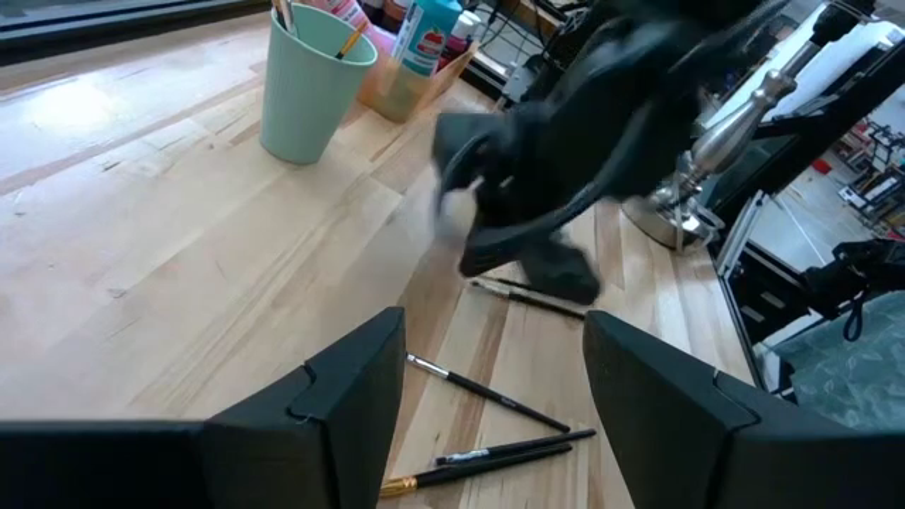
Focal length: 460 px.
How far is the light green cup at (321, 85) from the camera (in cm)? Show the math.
Real size ≈ 6.8 cm
Edges: (266, 81), (357, 89)
Size in pixels = √((357 − 266)² + (89 − 81)²) = 91 px
Distance = focal length × real size ÷ size in pixels = 460 × 6.8 ÷ 91 = 34.4 cm
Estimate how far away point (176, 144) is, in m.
0.345
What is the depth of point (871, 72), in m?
0.613
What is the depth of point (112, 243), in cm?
26.7
